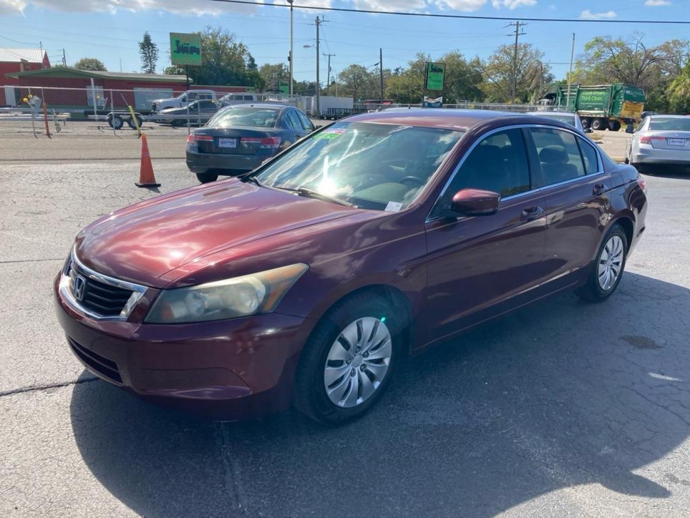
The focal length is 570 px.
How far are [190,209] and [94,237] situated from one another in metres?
0.58

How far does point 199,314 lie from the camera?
2633mm

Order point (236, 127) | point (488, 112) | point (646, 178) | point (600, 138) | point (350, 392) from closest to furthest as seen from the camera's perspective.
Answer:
point (350, 392) < point (488, 112) < point (236, 127) < point (646, 178) < point (600, 138)

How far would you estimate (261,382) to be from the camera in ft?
8.88

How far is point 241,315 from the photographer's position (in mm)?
2645

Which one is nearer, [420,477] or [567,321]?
[420,477]

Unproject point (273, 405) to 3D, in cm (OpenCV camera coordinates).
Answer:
(-35, 71, 279)

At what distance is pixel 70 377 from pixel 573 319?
3860 millimetres

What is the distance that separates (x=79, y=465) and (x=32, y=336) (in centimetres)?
166

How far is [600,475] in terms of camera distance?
285 cm

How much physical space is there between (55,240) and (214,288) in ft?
15.6

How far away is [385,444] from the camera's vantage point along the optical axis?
3.02 metres

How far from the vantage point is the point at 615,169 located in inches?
203

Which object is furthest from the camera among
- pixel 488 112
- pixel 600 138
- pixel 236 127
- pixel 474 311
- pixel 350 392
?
pixel 600 138

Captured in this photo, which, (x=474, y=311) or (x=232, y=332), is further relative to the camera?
(x=474, y=311)

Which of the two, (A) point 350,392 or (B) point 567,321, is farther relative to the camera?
(B) point 567,321

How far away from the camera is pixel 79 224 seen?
289 inches

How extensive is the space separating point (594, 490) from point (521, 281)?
1665 mm

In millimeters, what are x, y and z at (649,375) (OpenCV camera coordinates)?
(2075, 796, 3924)

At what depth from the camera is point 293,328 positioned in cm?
272

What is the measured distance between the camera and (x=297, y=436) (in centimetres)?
306

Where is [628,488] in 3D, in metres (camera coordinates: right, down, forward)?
(1.37, 1.10, 2.77)

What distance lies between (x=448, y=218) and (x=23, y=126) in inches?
1145
